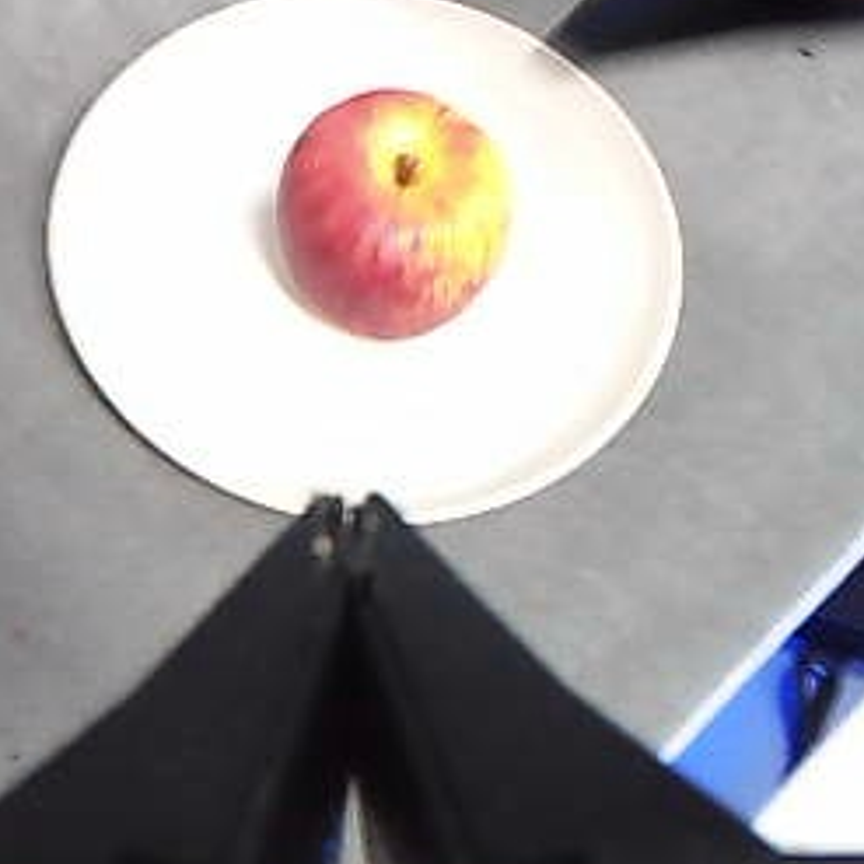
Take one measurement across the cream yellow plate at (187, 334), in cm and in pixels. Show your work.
Physical size: about 20.6 cm
Edges: (46, 229), (681, 277)
Size in pixels = sqrt((681 - 46)^2 + (277 - 229)^2) = 637 px
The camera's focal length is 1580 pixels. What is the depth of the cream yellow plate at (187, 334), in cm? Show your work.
Distance = focal length * physical size / size in pixels = 1580 * 20.6 / 637 = 51.1 cm
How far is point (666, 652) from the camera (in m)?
0.46
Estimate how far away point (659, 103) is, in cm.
57.4
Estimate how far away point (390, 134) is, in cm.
48.9
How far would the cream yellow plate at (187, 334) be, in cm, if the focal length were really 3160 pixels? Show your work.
Distance = focal length * physical size / size in pixels = 3160 * 20.6 / 637 = 102.2 cm
